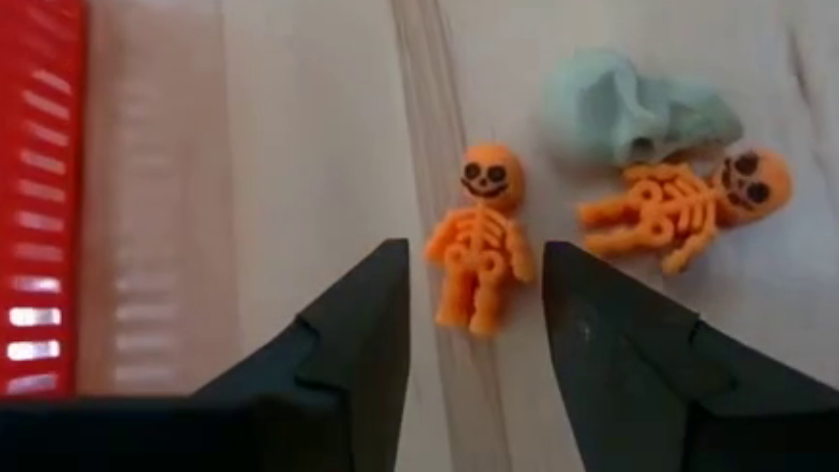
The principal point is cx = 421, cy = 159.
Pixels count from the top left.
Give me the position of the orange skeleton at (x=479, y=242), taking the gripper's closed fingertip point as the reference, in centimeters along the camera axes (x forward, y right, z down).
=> 0.4, 0.0, -0.4
